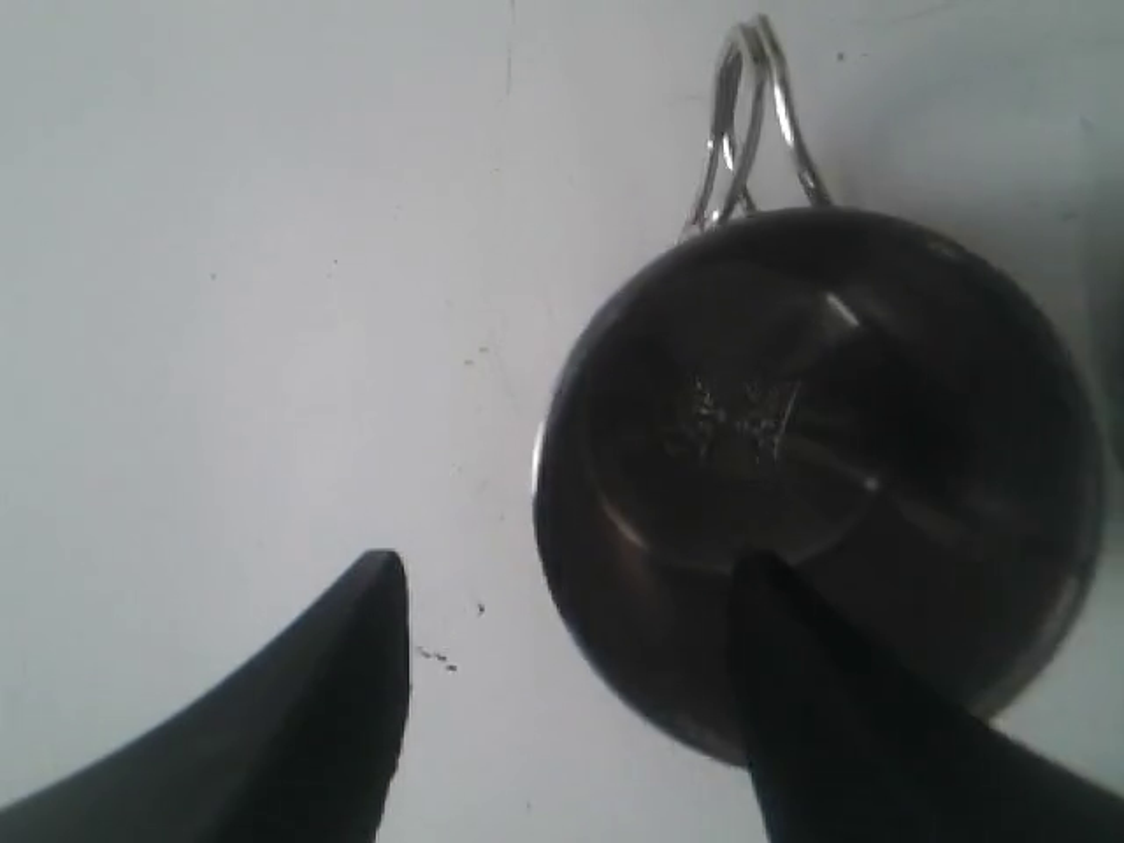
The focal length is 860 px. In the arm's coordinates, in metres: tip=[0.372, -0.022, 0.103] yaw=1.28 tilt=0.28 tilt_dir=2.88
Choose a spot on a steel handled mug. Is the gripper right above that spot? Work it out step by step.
Steel handled mug: pixel (845, 404)
Going straight down, the gripper lands at: (568, 481)
Gap right in the picture ≈ 0.061 m
Gap up in the picture ≈ 0.022 m
Picture right, in the arm's axes = (cos(yaw), sin(yaw)) = (cos(1.28), sin(1.28)) = (0.287, 0.958)
Picture up, in the arm's axes = (-sin(yaw), cos(yaw)) = (-0.958, 0.287)
Move = gap right × picture right + gap up × picture up = 0.061 × (0.287, 0.958) + 0.022 × (-0.958, 0.287) = (-0.004, 0.065) m
Goal = tip + move = (0.372, -0.022) + (-0.004, 0.065) = (0.368, 0.043) m
Length of the move = √((-0.004)² + 0.065²) = 0.065 m
Lined up (within 0.02 m)? 0.065 ≥ 0.02, so no
